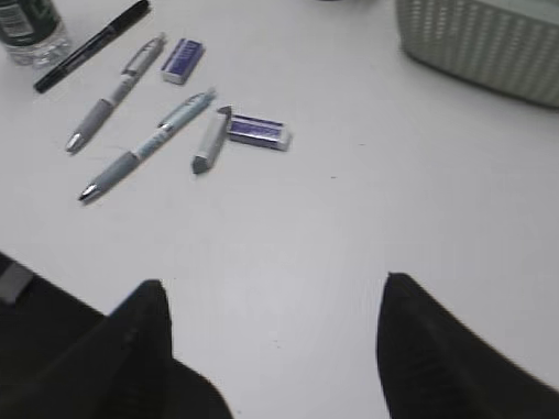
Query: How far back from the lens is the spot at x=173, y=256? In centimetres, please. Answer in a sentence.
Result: The spot at x=173, y=256 has a depth from the camera of 39.0 cm.
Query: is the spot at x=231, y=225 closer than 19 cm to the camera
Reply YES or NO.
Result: NO
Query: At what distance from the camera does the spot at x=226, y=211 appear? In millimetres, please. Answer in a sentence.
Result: The camera sees the spot at x=226, y=211 at a depth of 405 mm.
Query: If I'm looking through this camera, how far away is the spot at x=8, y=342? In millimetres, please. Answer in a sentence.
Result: The spot at x=8, y=342 is at a depth of 1104 mm.
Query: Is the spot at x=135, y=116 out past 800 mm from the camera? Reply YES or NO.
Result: NO
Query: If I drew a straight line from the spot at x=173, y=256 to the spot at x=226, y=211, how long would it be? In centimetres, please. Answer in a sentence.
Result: Measured in 3D, the distance from the spot at x=173, y=256 to the spot at x=226, y=211 is 5.1 cm.
